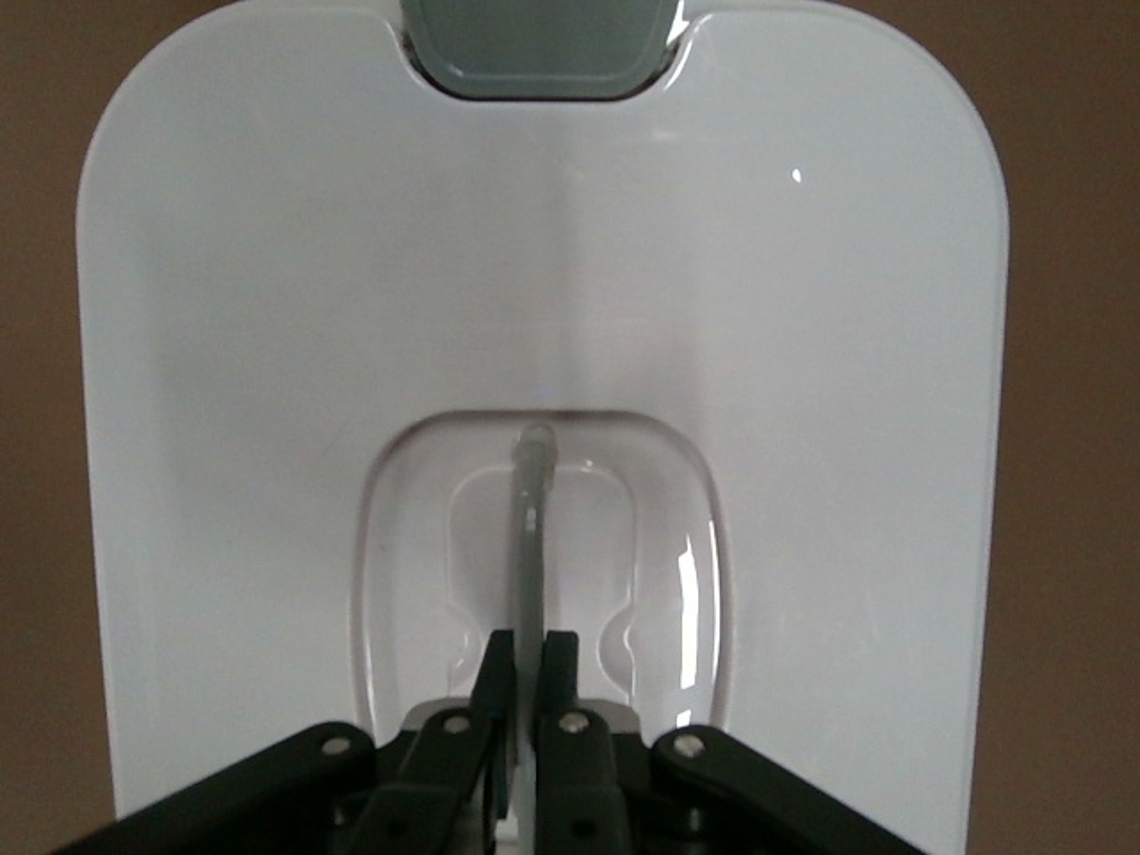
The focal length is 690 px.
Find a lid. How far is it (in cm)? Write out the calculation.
Location: (230, 357)
Edge pixels: (86, 387), (997, 433)
Size in the image = sqrt((997 - 86)**2 + (433 - 387)**2) = 912 px
Physical size ~ 23.7 cm
Distance from the camera = focal length * physical size / size in the image = 690 * 23.7 / 912 = 17.9 cm
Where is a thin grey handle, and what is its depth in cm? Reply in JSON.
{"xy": [531, 497], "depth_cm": 17.5}
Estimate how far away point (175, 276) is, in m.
0.172
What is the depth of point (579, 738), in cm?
11.4
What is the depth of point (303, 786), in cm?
10.1
